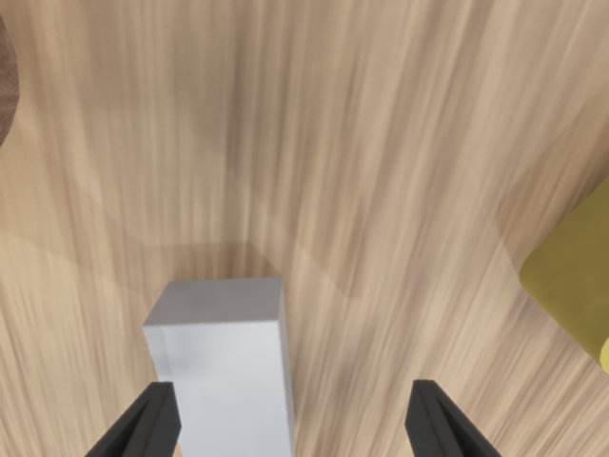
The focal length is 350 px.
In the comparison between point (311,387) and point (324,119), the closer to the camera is point (324,119).
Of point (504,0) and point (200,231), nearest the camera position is point (504,0).
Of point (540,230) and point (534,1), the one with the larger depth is point (540,230).
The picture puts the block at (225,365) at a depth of 10.5 cm.
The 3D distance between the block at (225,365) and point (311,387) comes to 5.2 cm.
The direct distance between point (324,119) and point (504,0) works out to 5.2 cm.
